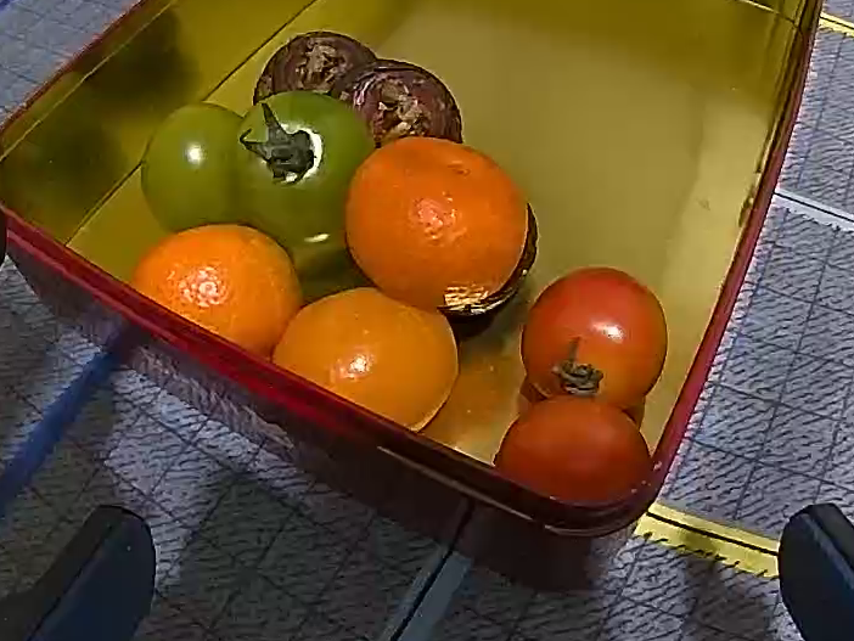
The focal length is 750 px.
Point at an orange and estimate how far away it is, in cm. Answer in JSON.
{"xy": [387, 354], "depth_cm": 14.9}
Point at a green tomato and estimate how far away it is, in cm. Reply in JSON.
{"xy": [305, 146], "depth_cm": 15.6}
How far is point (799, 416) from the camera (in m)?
0.17
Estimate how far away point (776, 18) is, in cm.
26.0
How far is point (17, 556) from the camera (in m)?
0.15
